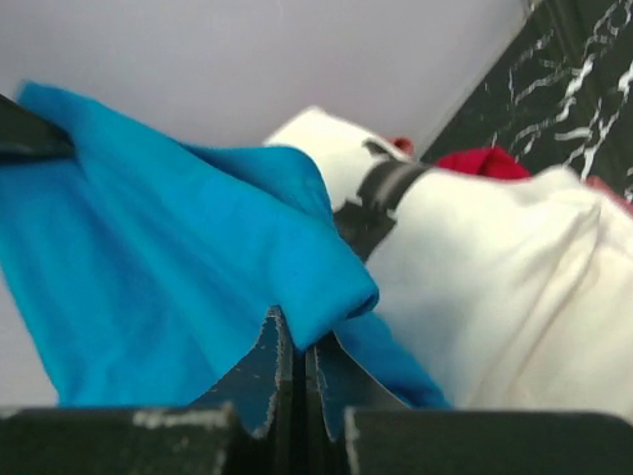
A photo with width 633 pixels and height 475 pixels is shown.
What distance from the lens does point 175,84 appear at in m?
0.356

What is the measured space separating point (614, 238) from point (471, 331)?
0.201 ft

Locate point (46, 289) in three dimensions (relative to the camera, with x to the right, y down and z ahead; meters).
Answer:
(-0.111, 0.021, 0.203)

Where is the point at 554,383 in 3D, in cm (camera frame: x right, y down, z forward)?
(8.0, 4.9, 16.8)

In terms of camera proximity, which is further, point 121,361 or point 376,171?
point 376,171

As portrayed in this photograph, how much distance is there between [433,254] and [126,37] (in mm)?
254

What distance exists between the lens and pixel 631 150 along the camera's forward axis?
31.0 cm

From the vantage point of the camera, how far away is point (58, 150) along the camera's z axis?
9.20 inches

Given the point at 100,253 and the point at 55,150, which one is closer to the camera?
the point at 100,253

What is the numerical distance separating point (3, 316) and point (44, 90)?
189 mm

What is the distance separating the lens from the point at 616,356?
6.49 inches

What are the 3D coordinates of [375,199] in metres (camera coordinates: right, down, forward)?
(0.029, -0.018, 0.249)

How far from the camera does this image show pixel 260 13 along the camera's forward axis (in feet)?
1.212

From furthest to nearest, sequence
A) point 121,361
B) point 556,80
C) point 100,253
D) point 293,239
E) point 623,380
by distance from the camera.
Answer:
point 556,80, point 100,253, point 121,361, point 623,380, point 293,239

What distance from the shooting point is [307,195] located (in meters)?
0.169

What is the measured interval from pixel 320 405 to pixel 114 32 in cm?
32.1

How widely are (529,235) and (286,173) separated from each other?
0.288 ft

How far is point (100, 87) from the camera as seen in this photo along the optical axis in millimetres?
332

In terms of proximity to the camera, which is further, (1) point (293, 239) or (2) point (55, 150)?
(2) point (55, 150)

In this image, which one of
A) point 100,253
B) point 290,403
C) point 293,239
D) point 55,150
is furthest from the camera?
point 55,150

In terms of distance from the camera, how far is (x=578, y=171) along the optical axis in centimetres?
32.4

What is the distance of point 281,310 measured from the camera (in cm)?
13.3

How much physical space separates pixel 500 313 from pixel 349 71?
30.5cm
